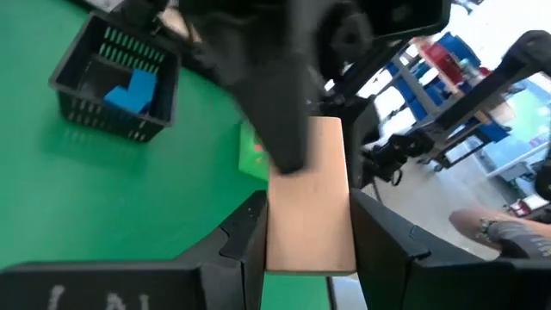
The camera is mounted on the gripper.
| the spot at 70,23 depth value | 37.8 centimeters |
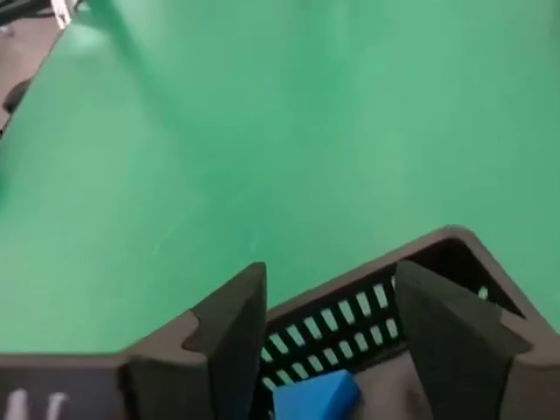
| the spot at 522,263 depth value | 16.0 centimeters |
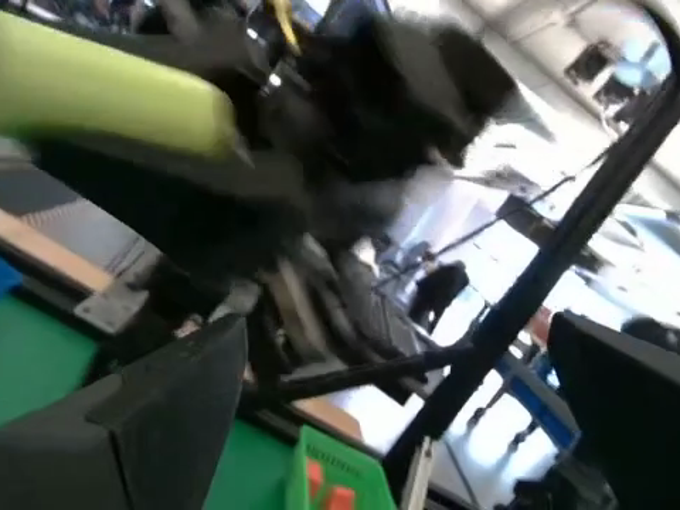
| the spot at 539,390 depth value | 362.5 centimeters |
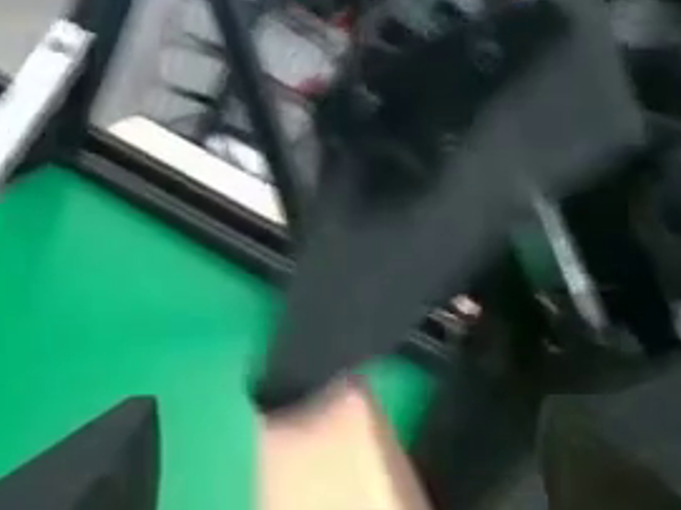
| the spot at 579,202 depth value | 15.4 centimeters |
